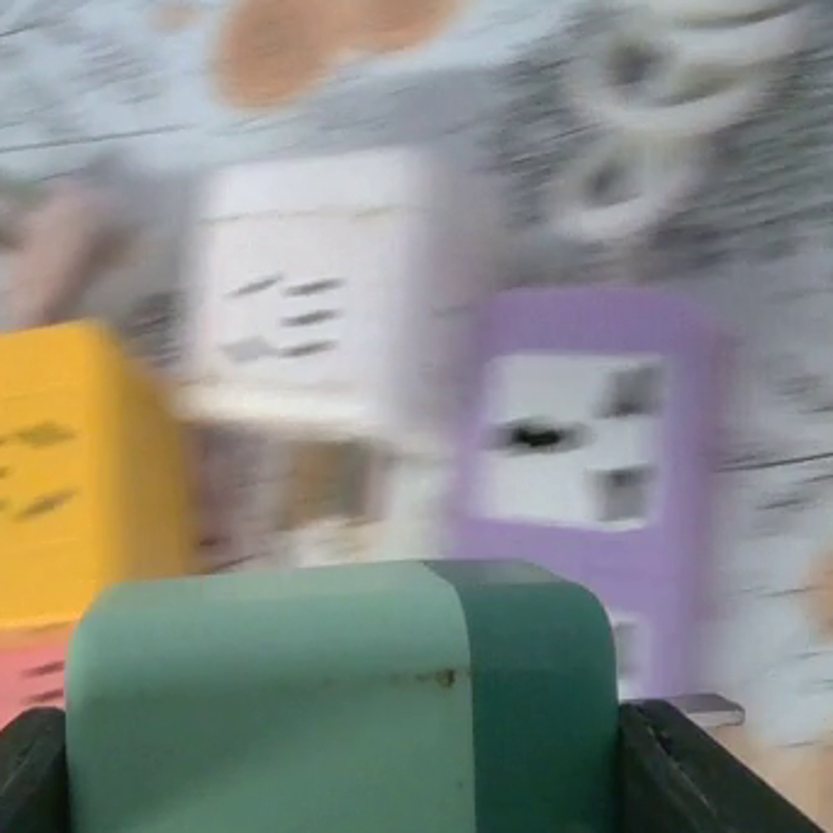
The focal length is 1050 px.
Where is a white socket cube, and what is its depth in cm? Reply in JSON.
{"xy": [347, 242], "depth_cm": 21.0}
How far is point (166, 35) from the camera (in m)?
0.33
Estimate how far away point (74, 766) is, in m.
0.08
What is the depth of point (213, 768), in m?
0.08
